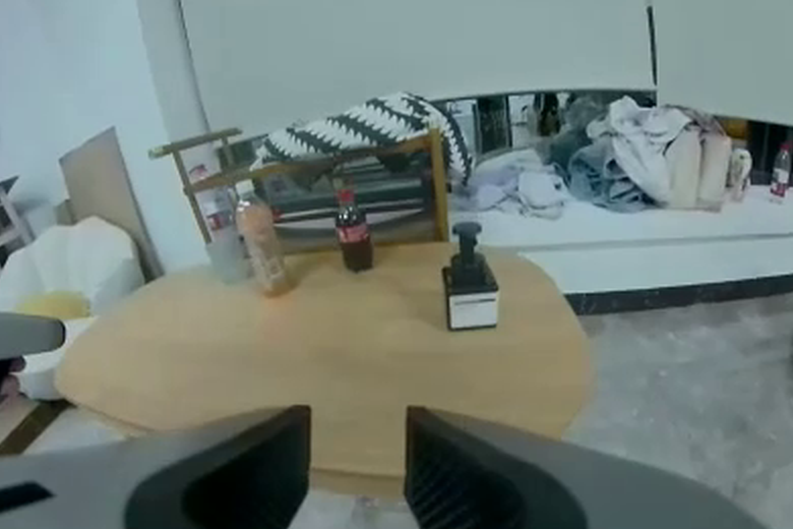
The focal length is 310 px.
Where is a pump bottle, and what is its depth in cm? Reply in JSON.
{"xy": [472, 285], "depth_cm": 37.7}
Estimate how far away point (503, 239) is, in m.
0.921
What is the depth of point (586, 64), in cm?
75.6
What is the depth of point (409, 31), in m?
0.861
